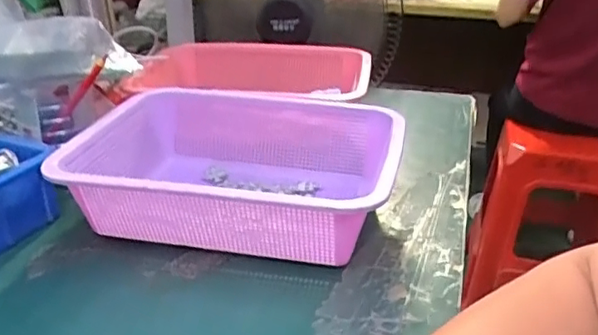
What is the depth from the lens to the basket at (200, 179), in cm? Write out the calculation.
Edge pixels: (53, 152), (390, 194)
True size parallel to the image plane ≈ 33.0 cm
Size in the image = √((390 - 53)² + (194 - 152)²) = 340 px
Focal length ≈ 580 px
Depth = focal length · true size / size in the image = 580 · 33.0 / 340 = 56.3 cm
